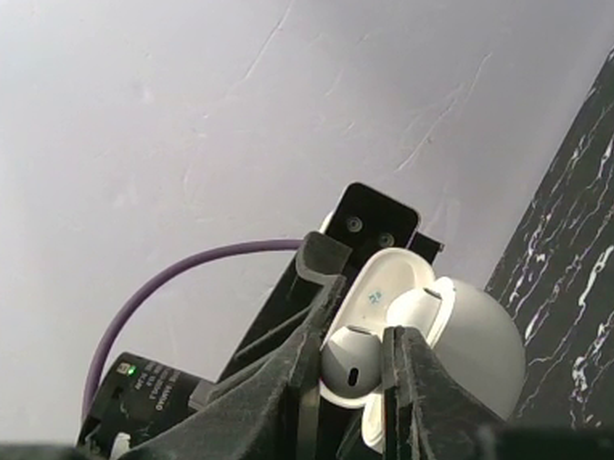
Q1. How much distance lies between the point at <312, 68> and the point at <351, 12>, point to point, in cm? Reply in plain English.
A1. As the crow flies, the point at <312, 68> to the point at <351, 12> is 7.1 centimeters.

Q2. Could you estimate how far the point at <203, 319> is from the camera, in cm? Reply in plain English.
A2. The point at <203, 319> has a depth from the camera of 70.7 centimeters.

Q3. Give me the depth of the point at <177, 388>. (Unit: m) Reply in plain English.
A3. From where the picture was taken, the point at <177, 388> is about 0.309 meters away.

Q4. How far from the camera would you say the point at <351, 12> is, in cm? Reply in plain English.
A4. The camera is separated from the point at <351, 12> by 67.5 centimeters.

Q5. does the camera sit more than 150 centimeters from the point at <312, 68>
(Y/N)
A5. N

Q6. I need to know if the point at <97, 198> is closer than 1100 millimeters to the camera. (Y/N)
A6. Y

